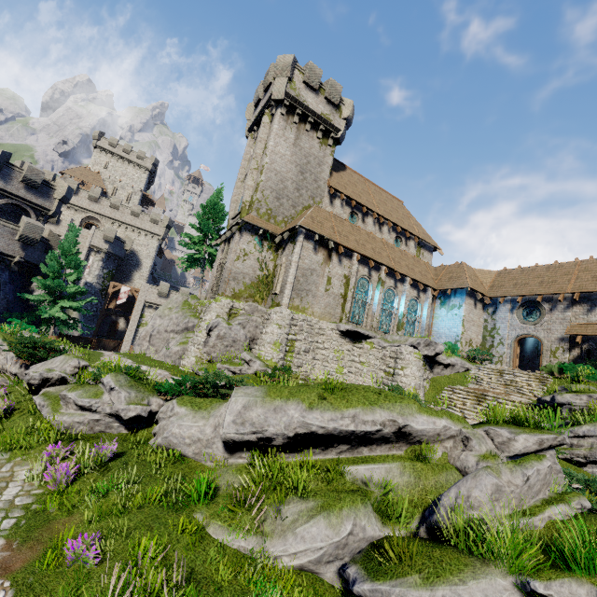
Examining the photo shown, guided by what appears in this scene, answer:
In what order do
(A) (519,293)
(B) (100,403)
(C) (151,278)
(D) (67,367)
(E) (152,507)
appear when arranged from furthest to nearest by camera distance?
(C) (151,278)
(A) (519,293)
(D) (67,367)
(B) (100,403)
(E) (152,507)

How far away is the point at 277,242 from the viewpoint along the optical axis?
2311 cm

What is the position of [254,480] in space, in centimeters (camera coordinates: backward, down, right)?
(-775, 474, -115)

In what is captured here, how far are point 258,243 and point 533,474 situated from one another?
767 inches

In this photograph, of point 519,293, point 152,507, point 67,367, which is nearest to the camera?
point 152,507

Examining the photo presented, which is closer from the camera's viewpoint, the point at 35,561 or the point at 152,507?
the point at 35,561

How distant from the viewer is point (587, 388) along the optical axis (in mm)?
14352

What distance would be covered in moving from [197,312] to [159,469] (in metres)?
16.6

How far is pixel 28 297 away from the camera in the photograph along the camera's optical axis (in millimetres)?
22188

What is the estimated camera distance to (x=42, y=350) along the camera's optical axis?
1311 cm

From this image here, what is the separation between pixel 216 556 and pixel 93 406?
6.63 meters

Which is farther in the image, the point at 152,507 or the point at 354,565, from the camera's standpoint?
the point at 152,507

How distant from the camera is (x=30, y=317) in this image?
23594 millimetres

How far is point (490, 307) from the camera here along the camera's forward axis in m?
26.1

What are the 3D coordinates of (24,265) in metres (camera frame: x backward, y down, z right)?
(-26.48, -2.94, -24.29)

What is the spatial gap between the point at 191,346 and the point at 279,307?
5.98 meters

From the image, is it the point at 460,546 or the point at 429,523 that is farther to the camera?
the point at 429,523

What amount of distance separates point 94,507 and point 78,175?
66.3 meters

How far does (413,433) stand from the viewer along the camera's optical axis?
845cm

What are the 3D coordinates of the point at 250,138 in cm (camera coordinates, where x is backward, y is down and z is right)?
(-2730, -1463, -439)

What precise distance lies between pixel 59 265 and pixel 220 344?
17.1 m

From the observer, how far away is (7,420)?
10555 mm

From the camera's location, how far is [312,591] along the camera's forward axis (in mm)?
5434
